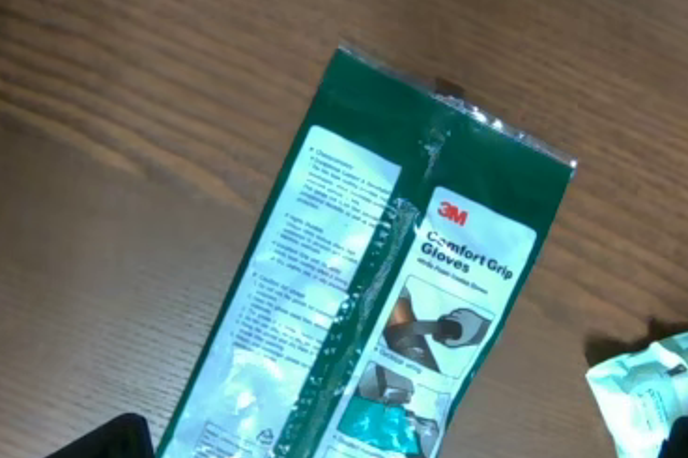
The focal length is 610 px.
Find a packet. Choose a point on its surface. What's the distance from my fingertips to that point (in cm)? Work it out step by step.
Where the fingertips would meet: at (396, 451), depth ≈ 9.5 cm
Packet: at (408, 215), depth ≈ 30.6 cm
Forward = object depth − fingertip depth = 30.6 − 9.5 = 21.1 cm
Right of the fingertips ≈ 0.4 cm
Down from the fingertips ≈ -4.4 cm
Distance = √(forward² + right² + down²) = √(21.1² + 0.4² + (-4.4)²) = 21.6 cm
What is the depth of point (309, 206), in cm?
31.1
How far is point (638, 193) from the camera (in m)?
0.329
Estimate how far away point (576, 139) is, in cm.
32.5
